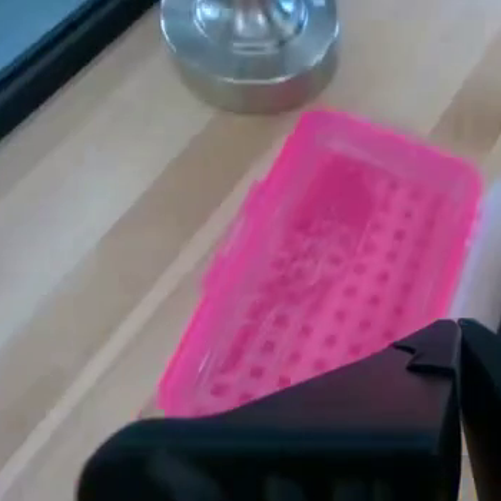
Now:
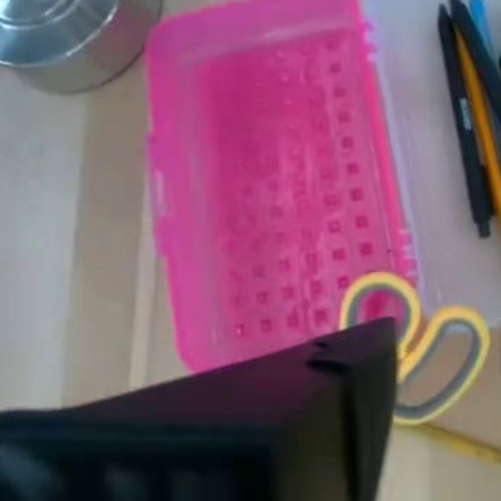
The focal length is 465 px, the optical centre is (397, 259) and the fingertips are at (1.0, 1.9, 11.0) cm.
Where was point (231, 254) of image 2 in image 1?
[254, 312]
